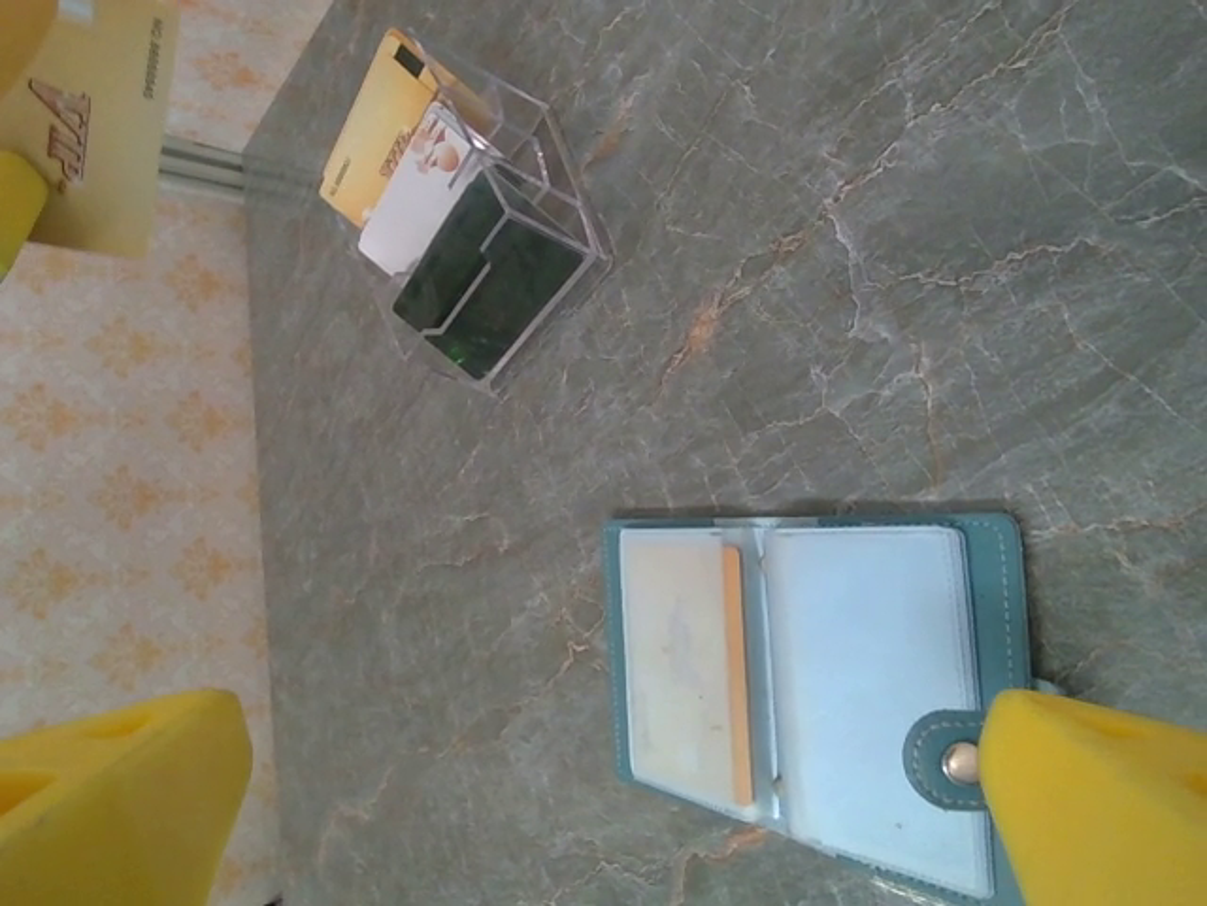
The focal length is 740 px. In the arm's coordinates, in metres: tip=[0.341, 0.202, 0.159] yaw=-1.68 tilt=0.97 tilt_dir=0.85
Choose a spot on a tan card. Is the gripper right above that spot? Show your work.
Tan card: at (85, 117)
Going straight down, the gripper lands at: (1045, 600)
Offset right in the picture ~ -0.208 m
Offset up in the picture ~ 0.145 m
Picture right, in the arm's axes = (cos(yaw), sin(yaw)) = (cos(-1.68), sin(-1.68)) = (-0.109, -0.994)
Picture up, in the arm's axes = (-sin(yaw), cos(yaw)) = (0.994, -0.109)
Move = offset right * picture right + offset up * picture up = -0.208 * (-0.109, -0.994) + 0.145 * (0.994, -0.109) = (0.167, 0.191) m
New position = tip + move = (0.341, 0.202) + (0.167, 0.191) = (0.508, 0.393) m
Length of the move = sqrt(0.167**2 + 0.191**2) = 0.254 m
Lined up (within 0.02 m)? 0.254 >= 0.02, so no
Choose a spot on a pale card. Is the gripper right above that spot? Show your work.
Pale card: at (670, 661)
Going straight down, the gripper lands at: (1045, 600)
Offset right in the picture ~ -0.121 m
Offset up in the picture ~ -0.036 m
Picture right, in the arm's axes = (cos(yaw), sin(yaw)) = (cos(-1.68), sin(-1.68)) = (-0.109, -0.994)
Picture up, in the arm's axes = (-sin(yaw), cos(yaw)) = (0.994, -0.109)
Move = offset right * picture right + offset up * picture up = -0.121 * (-0.109, -0.994) + (-0.036) * (0.994, -0.109) = (-0.023, 0.124) m
New position = tip + move = (0.341, 0.202) + (-0.023, 0.124) = (0.318, 0.326) m
Length of the move = sqrt((-0.023)**2 + 0.124**2) = 0.126 m
Lined up (within 0.02 m)? 0.126 >= 0.02, so no
